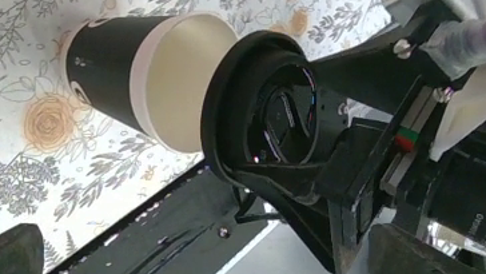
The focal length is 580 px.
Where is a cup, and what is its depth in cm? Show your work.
Position in the image: (140, 62)
Endpoints: (123, 124), (159, 16)
Apparent size = √((159 − 123)² + (124 − 16)²) = 114 px
Real size ≈ 7.0 cm
Depth = focal length × real size / apparent size = 580 × 7.0 / 114 = 35.6 cm
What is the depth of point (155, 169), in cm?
49.7
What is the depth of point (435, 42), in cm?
16.0
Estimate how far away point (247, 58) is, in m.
0.300
